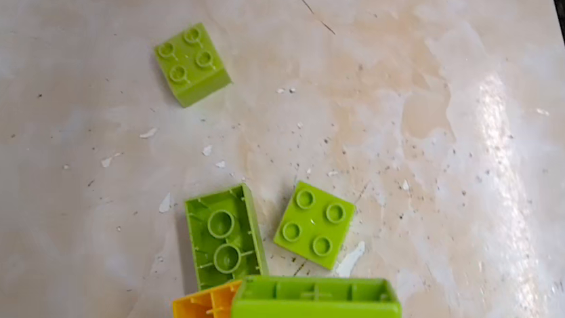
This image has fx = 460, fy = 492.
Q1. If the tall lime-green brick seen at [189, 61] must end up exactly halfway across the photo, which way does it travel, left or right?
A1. right

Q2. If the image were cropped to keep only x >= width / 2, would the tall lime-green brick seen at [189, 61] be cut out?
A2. yes

